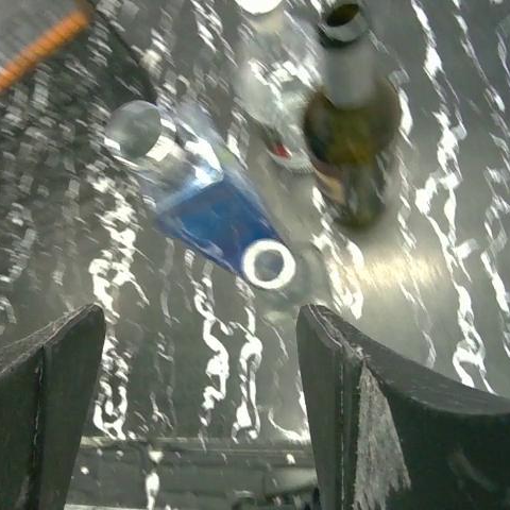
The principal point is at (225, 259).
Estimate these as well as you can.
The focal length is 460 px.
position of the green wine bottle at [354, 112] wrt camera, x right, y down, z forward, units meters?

0.084, -0.096, 0.298

